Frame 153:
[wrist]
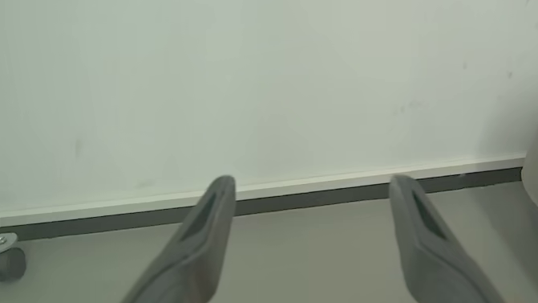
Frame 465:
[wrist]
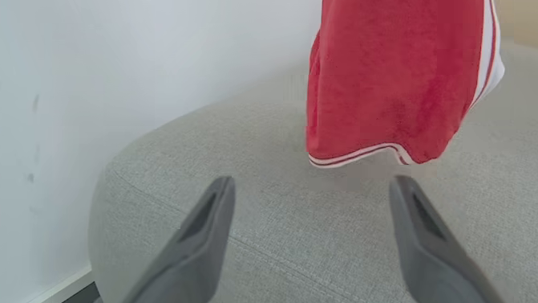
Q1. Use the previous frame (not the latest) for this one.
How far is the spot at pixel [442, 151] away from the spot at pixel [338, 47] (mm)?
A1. about 302 millimetres

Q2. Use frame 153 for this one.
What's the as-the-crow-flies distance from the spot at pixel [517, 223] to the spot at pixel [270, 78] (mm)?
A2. about 523 millimetres

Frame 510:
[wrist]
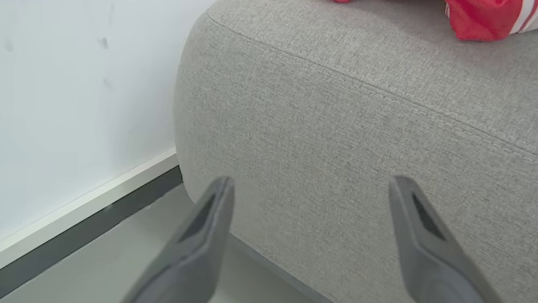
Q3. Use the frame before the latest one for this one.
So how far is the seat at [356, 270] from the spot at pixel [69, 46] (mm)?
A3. about 439 millimetres

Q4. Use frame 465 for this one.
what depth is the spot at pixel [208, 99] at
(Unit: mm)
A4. about 745 millimetres

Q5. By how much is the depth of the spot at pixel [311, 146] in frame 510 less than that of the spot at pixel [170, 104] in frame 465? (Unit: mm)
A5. 376 millimetres

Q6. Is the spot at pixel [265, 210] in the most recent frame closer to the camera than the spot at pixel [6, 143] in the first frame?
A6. yes

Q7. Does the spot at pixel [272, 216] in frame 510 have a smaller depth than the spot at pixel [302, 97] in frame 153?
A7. yes

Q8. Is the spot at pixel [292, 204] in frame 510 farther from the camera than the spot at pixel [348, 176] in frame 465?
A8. no

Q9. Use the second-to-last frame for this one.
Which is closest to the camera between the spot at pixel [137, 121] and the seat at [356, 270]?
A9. the seat at [356, 270]

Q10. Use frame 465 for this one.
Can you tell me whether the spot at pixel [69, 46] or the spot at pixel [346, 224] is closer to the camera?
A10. the spot at pixel [346, 224]

